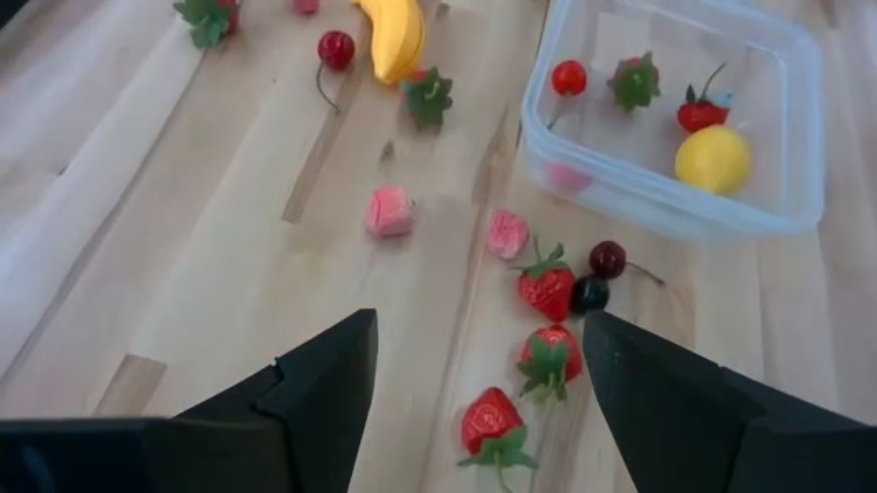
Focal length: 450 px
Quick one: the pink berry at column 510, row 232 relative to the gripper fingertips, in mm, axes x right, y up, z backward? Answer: [30, 31, -154]
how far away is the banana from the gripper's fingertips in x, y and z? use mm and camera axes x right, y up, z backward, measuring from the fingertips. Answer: [-35, 168, -193]
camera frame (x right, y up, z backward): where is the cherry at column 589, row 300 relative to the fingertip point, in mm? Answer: [74, -9, -142]
